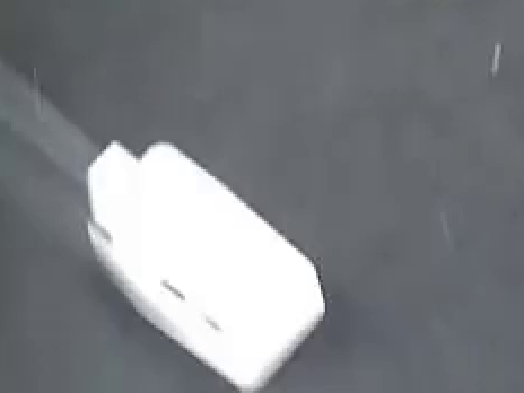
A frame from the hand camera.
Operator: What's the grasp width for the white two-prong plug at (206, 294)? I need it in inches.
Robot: ~1.4 in.
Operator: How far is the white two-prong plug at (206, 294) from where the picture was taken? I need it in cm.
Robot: ~22.9 cm.
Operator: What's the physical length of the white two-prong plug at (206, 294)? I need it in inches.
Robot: ~2.5 in.
